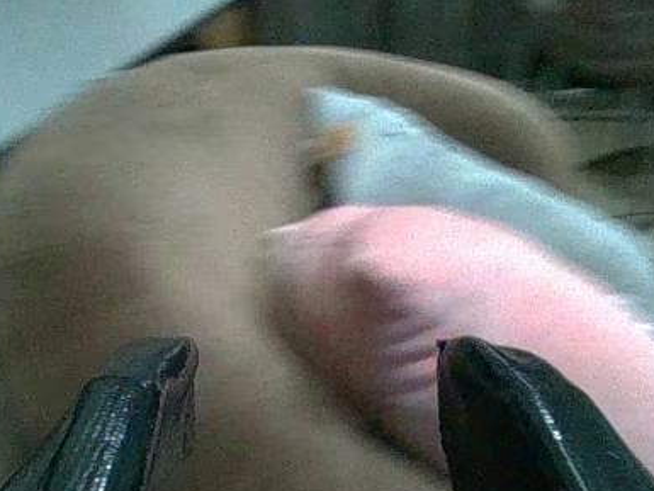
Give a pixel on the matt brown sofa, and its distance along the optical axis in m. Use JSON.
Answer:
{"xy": [172, 281], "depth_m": 0.385}

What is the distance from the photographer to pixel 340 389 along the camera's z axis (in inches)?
13.52

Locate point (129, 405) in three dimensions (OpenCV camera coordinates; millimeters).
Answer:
(-21, 17, 72)

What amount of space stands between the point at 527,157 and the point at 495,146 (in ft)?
0.139

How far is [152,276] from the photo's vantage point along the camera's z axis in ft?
1.257

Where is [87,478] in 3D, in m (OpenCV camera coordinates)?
(-0.022, 0.021, 0.061)

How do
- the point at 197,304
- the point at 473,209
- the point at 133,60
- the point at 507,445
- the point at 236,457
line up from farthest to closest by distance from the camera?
the point at 133,60, the point at 473,209, the point at 197,304, the point at 236,457, the point at 507,445

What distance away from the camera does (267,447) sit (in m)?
0.289

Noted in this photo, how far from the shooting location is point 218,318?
0.370 metres

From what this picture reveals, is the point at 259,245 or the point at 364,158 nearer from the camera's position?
the point at 259,245

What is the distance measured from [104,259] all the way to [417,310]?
0.180 meters

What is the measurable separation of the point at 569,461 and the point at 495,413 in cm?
1.4

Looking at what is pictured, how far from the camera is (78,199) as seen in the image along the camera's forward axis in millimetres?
430

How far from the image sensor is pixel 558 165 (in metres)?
0.869

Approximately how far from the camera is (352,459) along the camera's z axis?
0.974 ft

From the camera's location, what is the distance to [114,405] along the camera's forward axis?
2.80 inches

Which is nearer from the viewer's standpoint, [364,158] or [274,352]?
[274,352]

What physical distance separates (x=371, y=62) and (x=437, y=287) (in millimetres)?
573
